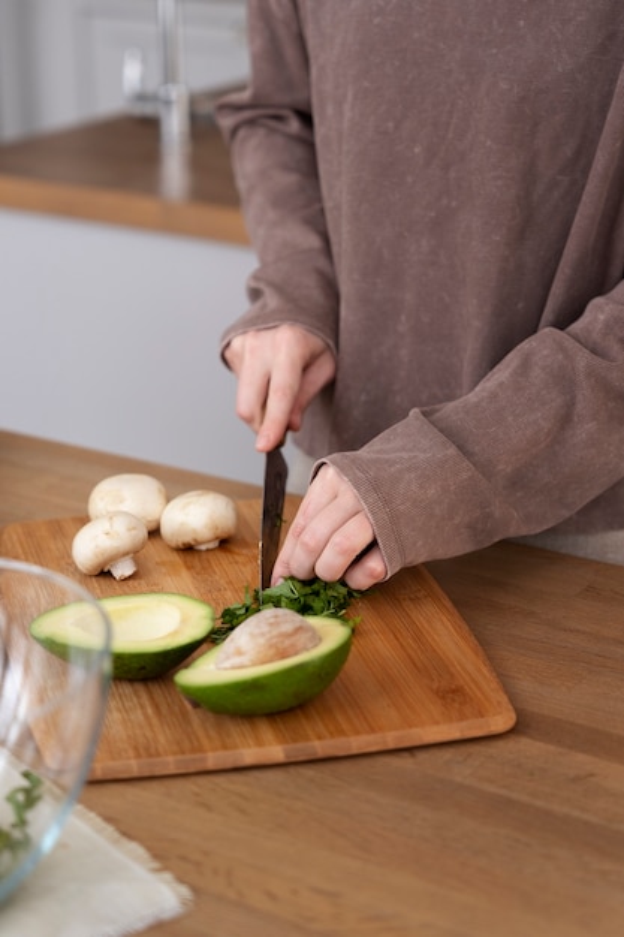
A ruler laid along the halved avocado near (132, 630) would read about 0.10 metres.
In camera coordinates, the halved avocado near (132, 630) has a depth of 1.22 metres.
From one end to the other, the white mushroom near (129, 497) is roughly 0.05 metres.
